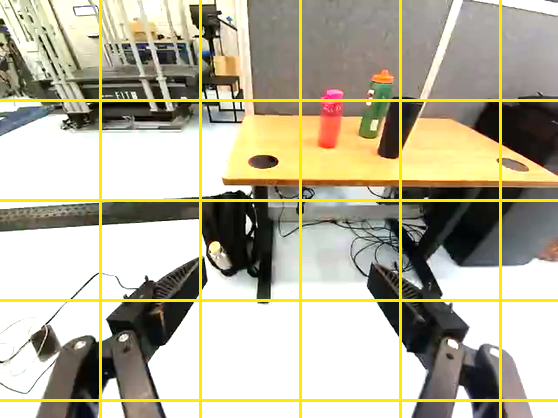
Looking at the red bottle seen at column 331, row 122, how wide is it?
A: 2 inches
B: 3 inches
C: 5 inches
B
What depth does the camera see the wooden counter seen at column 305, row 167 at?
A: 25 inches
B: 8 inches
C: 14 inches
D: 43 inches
A
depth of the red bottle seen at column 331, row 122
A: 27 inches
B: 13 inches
A
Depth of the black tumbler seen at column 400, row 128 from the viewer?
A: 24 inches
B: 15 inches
A
